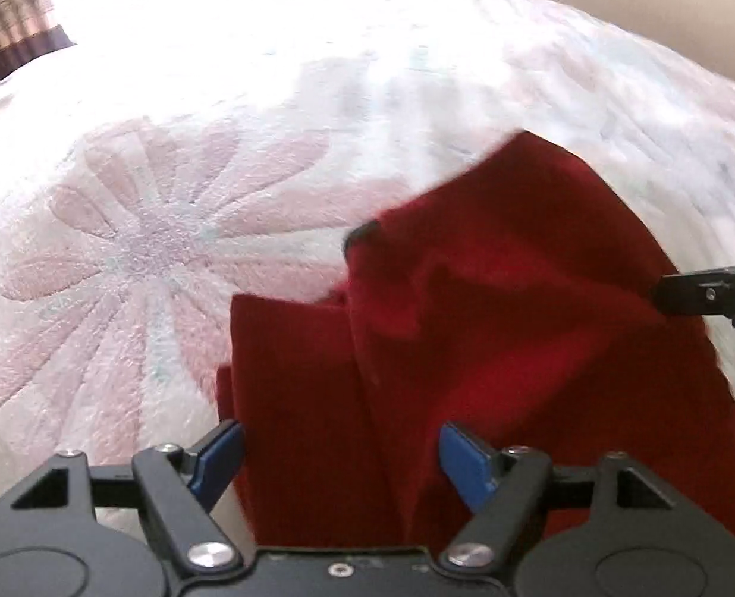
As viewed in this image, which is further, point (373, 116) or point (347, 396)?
point (373, 116)

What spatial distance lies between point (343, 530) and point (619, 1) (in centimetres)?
161.9

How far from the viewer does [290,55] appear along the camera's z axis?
52.1 centimetres

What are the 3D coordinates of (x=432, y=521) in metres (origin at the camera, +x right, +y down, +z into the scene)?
(0.023, 0.076, 0.137)

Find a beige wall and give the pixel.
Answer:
[690, 5]

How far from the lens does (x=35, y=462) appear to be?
6.66 inches

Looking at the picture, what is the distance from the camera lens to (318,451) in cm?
15.2

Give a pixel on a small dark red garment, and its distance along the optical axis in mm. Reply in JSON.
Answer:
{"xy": [481, 320], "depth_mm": 181}

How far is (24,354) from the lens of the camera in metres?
0.215

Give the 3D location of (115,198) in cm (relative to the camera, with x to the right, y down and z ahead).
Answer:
(-20.1, -8.4, 30.9)

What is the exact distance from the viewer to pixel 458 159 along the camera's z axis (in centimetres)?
32.1

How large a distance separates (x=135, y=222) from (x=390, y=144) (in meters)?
0.205

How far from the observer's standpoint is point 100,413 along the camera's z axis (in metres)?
0.189

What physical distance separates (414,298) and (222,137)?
10.41 inches

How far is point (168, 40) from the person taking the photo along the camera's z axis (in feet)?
2.236

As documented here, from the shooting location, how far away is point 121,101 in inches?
18.26

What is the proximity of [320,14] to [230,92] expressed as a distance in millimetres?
410

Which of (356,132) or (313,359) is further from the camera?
(356,132)
